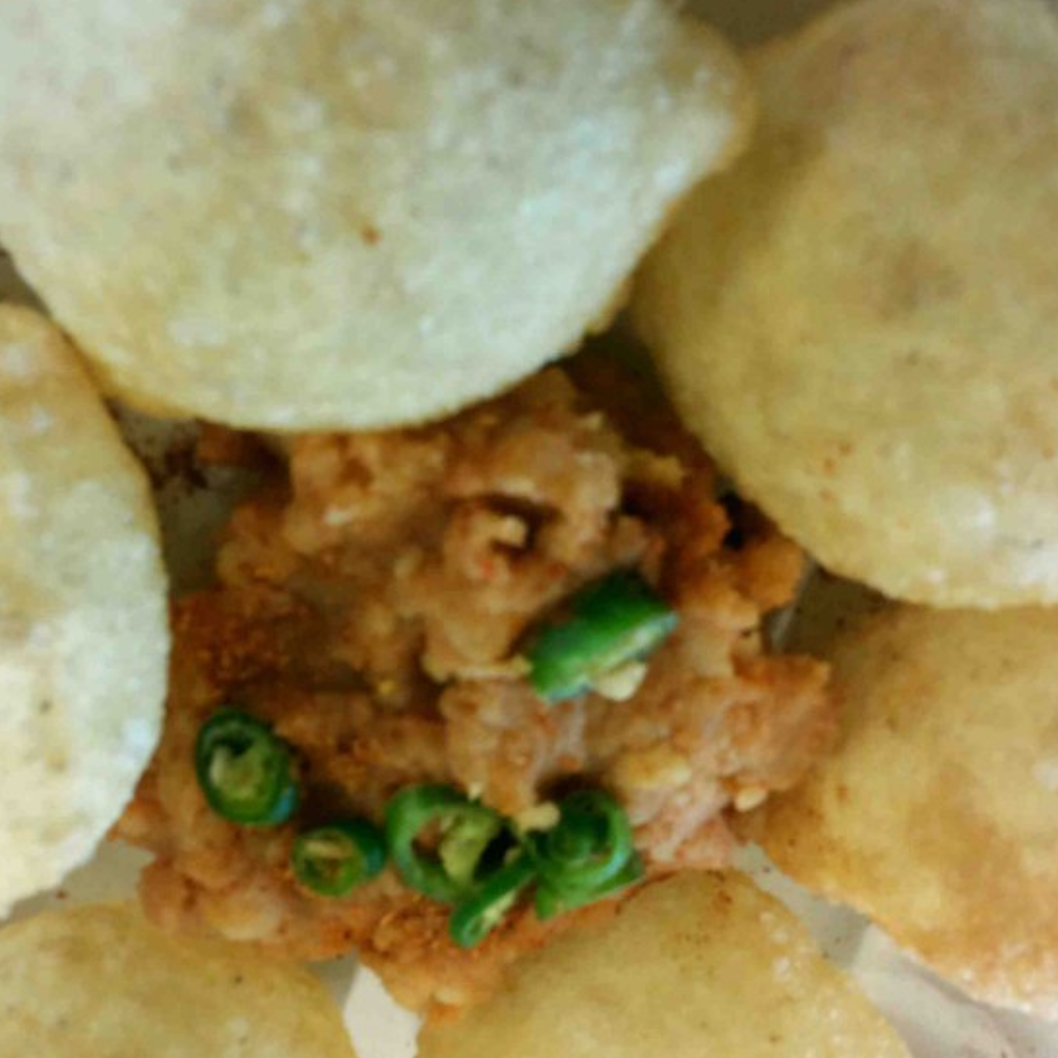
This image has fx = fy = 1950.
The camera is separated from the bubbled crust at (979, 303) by 0.146 meters.
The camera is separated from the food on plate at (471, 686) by 0.165 meters.
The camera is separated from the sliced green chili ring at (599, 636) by 0.160 meters.
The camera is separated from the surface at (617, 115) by 0.141 meters.
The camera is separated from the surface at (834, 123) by 0.151 meters.
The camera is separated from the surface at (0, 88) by 0.139 meters.
